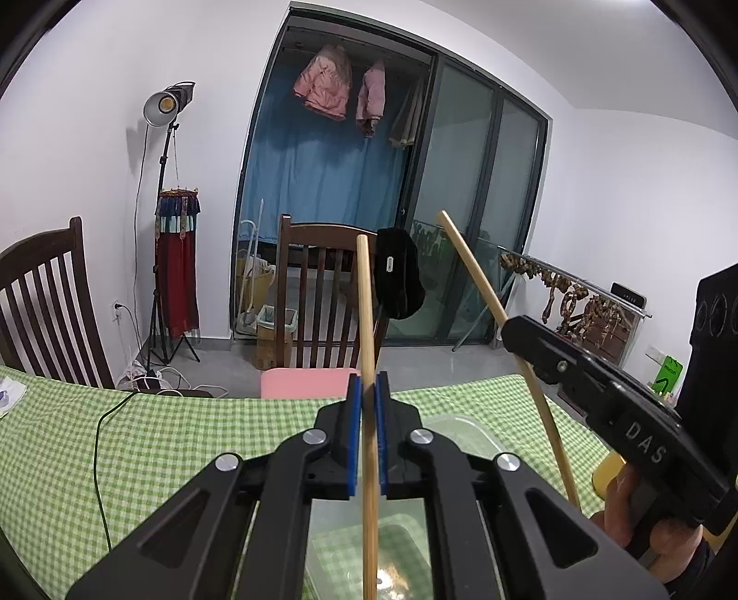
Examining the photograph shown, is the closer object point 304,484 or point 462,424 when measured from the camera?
point 304,484

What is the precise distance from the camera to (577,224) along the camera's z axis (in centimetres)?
187.6

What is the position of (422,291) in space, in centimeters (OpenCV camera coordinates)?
(19.9, -7.0, 97.9)

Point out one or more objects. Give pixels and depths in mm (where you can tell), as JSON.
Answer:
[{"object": "wooden chopstick", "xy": [365, 300], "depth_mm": 153}, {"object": "black cable", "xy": [96, 444]}, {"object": "green checked tablecloth", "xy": [161, 438], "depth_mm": 277}, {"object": "clear plastic container", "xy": [466, 424]}]

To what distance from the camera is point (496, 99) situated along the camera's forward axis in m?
1.612

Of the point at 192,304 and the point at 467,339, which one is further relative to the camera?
the point at 467,339

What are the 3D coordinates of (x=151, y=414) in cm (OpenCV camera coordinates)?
(-31.0, 14.8, 30.5)

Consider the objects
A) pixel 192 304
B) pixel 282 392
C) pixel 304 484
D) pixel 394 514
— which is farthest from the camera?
pixel 192 304

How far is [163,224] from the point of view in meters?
1.045

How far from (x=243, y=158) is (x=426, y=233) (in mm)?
1341

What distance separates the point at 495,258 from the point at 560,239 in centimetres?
68.5

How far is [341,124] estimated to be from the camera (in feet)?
7.794

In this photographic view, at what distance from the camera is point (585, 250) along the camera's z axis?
183.9cm

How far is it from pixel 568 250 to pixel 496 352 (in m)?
1.184

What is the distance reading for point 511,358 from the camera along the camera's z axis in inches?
95.83

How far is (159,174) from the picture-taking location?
3.323 ft

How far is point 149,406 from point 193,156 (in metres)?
1.365

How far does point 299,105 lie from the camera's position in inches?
85.47
